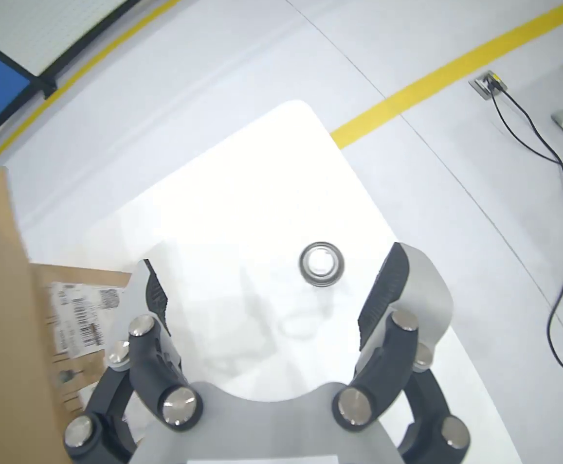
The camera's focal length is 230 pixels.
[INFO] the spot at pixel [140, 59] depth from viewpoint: 146.4 cm
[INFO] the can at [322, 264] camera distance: 21.7 cm
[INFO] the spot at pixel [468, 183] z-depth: 84.3 cm
